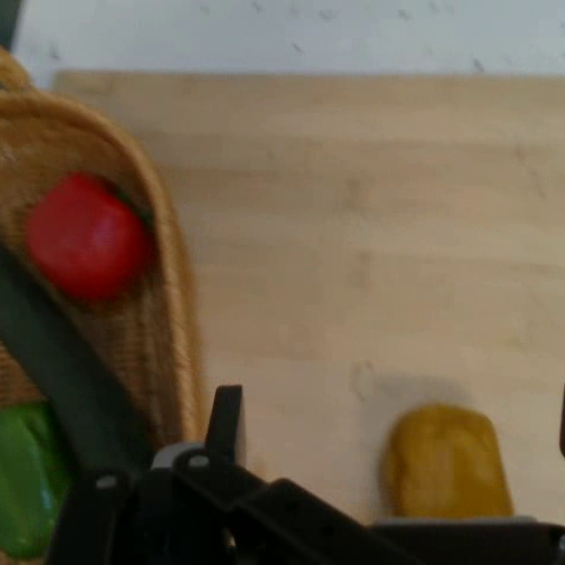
(1) A vertical line starts at the photo's centre and slides sideways. To reach a side edge without ever crossing the cucumber, which way should it slide, right or left?
Solution: Right
(2) Suppose the wrist-camera picture is spun 180 degrees. Of the cucumber or the red fruit near 90,244, which ends up closer to the image's bottom?
Solution: The red fruit
(3) Does dragging the red fruit near 90,244 rightward take it away from the middle of the image?
Solution: No
(4) Which side edge, right or left, could the red fruit near 90,244 reach only after the longer sideways trip?
Solution: Right
